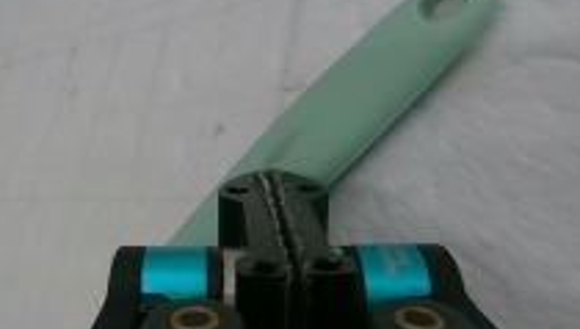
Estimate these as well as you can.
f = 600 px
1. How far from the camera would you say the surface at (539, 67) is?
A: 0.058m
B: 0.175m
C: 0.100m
C
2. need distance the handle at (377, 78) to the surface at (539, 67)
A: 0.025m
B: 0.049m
A
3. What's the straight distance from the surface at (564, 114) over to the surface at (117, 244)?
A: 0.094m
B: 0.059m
A
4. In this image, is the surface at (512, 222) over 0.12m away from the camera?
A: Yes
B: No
B
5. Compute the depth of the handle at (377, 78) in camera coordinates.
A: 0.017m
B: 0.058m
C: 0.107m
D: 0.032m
C
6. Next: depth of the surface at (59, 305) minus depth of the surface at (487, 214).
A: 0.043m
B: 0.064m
A
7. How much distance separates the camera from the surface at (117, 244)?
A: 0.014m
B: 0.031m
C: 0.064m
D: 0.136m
D
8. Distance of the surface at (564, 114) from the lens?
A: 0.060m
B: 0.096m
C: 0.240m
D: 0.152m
B
